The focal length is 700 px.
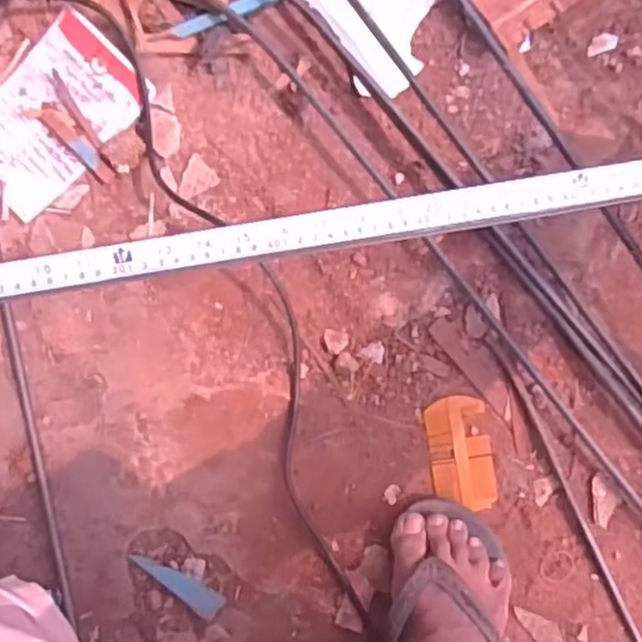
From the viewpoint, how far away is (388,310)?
0.63m

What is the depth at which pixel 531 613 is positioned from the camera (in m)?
0.59

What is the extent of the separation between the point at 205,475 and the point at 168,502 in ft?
0.14

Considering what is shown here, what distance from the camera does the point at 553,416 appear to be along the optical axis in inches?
24.15

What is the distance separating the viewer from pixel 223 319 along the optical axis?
2.121 feet

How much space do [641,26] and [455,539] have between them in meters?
0.47

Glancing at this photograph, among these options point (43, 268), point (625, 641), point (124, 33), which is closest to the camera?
point (43, 268)

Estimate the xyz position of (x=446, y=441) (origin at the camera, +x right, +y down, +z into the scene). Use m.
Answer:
(0.113, 0.110, 0.614)

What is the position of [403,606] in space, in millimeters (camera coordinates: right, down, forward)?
(69, 239, 549)

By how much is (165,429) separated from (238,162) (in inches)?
9.94

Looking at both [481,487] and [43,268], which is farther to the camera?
[481,487]

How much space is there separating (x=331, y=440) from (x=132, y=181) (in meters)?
0.30

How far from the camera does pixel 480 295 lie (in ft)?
2.06

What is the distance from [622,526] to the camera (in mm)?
593

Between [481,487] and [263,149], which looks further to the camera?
[263,149]

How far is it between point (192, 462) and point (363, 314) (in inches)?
8.12

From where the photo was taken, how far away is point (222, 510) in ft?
2.05

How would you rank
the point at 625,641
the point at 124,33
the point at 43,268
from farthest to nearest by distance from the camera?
the point at 124,33 > the point at 625,641 > the point at 43,268

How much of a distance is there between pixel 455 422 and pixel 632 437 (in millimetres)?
156

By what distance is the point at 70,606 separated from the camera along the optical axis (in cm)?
61.2

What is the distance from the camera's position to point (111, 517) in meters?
0.62

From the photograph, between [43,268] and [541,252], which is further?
[541,252]

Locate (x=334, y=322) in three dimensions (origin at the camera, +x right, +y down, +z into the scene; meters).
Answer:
(0.013, 0.005, 0.642)
